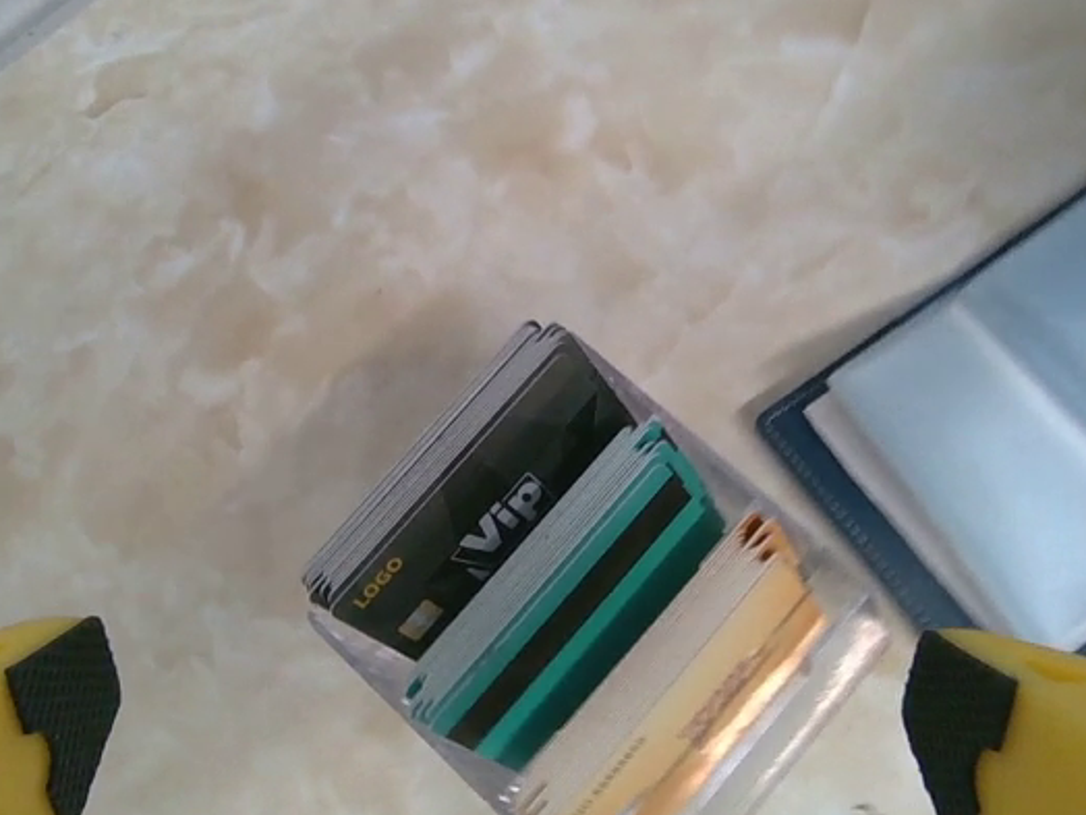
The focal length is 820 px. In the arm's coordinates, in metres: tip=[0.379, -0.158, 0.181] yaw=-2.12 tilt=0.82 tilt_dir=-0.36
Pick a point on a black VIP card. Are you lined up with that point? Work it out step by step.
Black VIP card: pixel (467, 525)
Spot straight below the gripper: (606, 665)
Offset right in the picture ≈ -0.031 m
Offset up in the picture ≈ 0.034 m
Picture right, in the arm's axes = (cos(yaw), sin(yaw)) = (cos(-2.12), sin(-2.12)) = (-0.522, -0.853)
Picture up, in the arm's axes = (-sin(yaw), cos(yaw)) = (0.853, -0.522)
Move = offset right × picture right + offset up × picture up = -0.031 × (-0.522, -0.853) + 0.034 × (0.853, -0.522) = (0.045, 0.009) m
New position = tip + move = (0.379, -0.158) + (0.045, 0.009) = (0.424, -0.149) m
Distance to move = √(0.045² + 0.009²) = 0.046 m
Lined up (within 0.02 m)? 0.046 ≥ 0.02, so no
